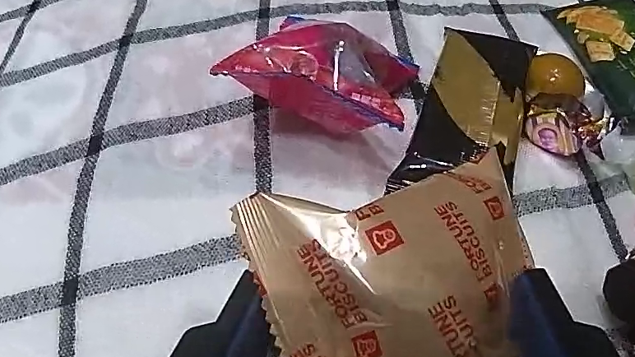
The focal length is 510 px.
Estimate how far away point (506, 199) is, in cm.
12.9
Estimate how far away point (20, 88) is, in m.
0.159
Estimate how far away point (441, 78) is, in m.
0.187
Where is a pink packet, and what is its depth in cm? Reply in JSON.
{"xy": [317, 78], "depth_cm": 14.3}
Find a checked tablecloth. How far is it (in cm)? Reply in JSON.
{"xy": [13, 103], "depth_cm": 15.5}
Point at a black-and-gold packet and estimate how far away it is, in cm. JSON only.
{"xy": [474, 107], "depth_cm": 17.6}
